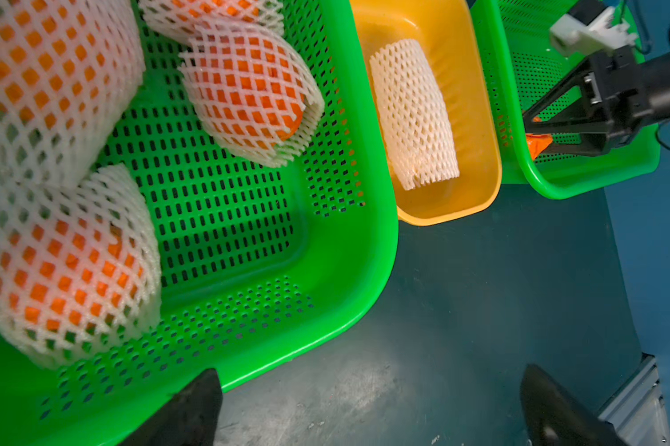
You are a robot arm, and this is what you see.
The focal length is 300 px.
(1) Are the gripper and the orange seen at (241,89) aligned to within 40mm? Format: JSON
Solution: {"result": false}
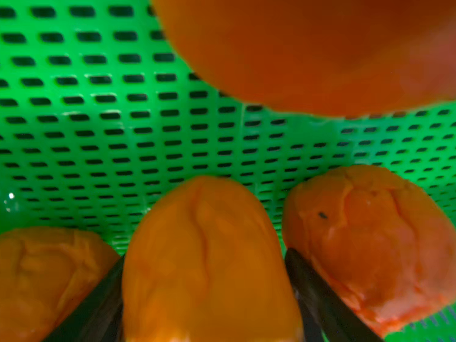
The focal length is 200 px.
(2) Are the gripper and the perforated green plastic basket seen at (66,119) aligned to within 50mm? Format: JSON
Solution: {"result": false}
